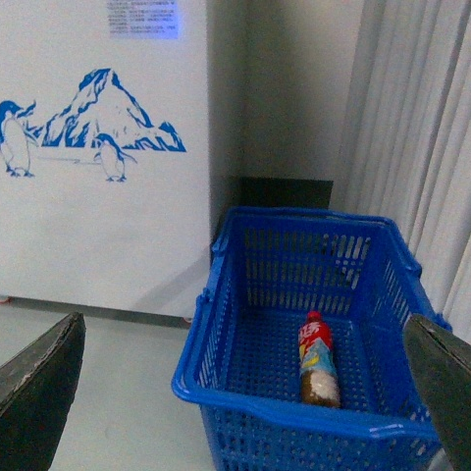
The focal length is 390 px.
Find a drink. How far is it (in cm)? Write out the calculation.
Position in the image: (318, 366)
Edges: (300, 360), (333, 359)
Span in pixels = √((333 - 300)² + (360 - 359)²) = 33 px
Real span ≈ 5.7 cm
Distance from the camera = focal length · real span / span in pixels = 390 · 5.7 / 33 = 67.4 cm
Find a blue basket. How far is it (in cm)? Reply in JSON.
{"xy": [206, 324], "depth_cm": 52.8}
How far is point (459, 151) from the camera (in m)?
0.479
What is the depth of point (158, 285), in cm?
73.6
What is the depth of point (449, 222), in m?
0.510
